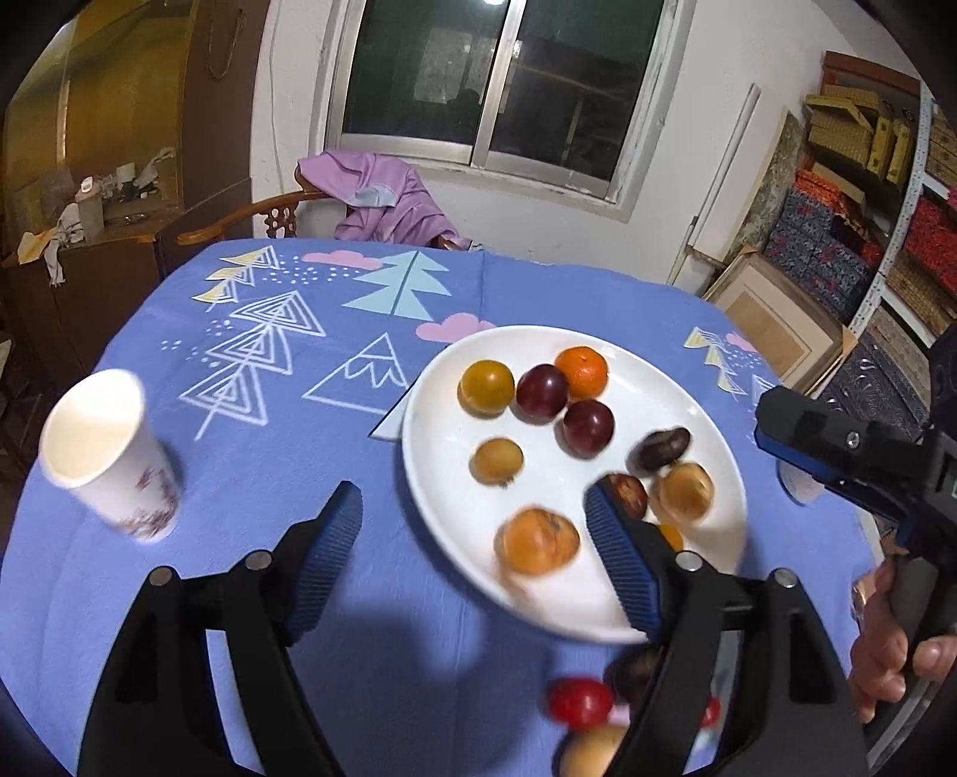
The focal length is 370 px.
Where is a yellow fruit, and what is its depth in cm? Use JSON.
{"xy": [486, 385], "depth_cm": 24.8}
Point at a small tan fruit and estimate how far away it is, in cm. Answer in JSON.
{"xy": [496, 460], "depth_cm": 21.1}
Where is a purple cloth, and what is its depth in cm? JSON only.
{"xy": [383, 198], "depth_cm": 82.9}
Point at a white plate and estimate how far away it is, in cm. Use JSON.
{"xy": [431, 478], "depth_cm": 20.0}
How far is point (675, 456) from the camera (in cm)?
23.0
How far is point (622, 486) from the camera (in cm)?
21.3
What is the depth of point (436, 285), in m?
0.390
